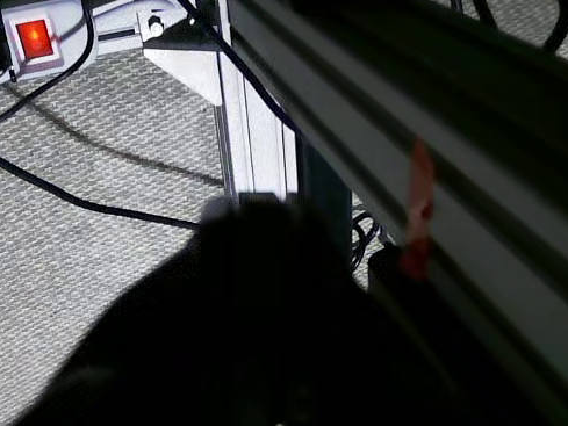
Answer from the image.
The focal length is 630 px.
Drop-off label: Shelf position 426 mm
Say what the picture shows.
It shows a dark gripper above a grey textured floor, next to a metal frame with cables around it.

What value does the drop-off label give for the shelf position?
The label gives 426 mm.

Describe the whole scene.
The camera looks down past a dark, blurry gripper toward a grey, woven-textured floor. Pale metal frame pieces stand in view, with a long ridged beam running diagonally down the right side. Black cables cross the floor and the frame, and a lit red square sits in the upper left.

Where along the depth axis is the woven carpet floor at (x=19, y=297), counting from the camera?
Roughly 64.3 cm from the viewpoint.

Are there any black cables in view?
Yes, there are black cables in view.

